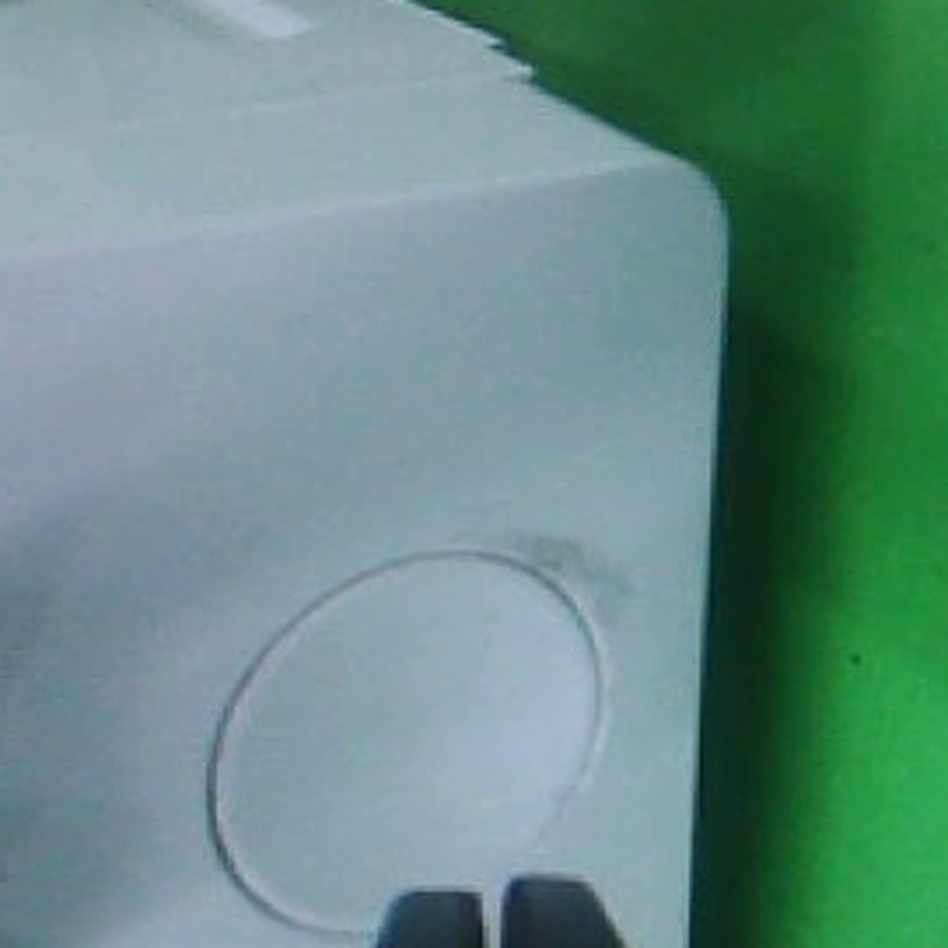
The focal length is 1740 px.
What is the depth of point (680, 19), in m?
0.162
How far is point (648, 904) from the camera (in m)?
0.157
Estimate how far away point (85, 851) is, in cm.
13.0
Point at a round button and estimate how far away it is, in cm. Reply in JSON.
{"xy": [404, 739], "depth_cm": 13.7}
